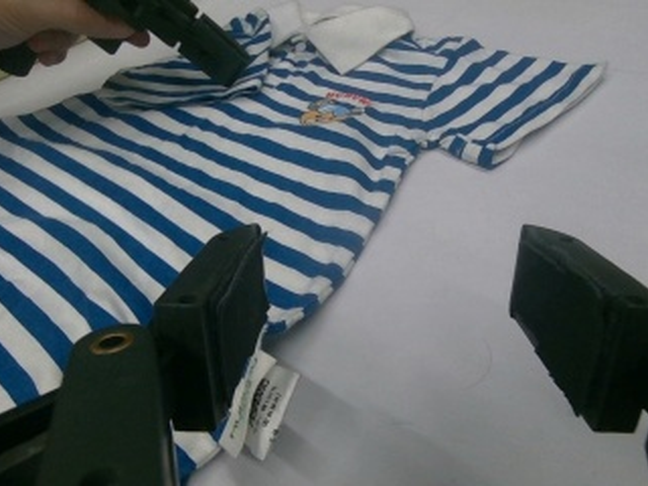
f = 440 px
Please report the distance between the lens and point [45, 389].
The range from the camera to point [45, 389] is 166 millimetres.
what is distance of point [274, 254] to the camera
Point [274, 254] is at a depth of 192 millimetres.
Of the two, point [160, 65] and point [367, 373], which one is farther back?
Of point [160, 65] and point [367, 373], the one with the larger depth is point [160, 65].
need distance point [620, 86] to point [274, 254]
distance from point [620, 86] to point [274, 254] is roughly 218 millimetres
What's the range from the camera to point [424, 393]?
Looking through the camera, point [424, 393] is about 141 millimetres away.
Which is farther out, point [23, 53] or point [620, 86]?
Comparing point [23, 53] with point [620, 86], the object at greater depth is point [23, 53].
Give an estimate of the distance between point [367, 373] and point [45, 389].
As the crow flies, point [367, 373] to point [45, 389] is 117 millimetres.
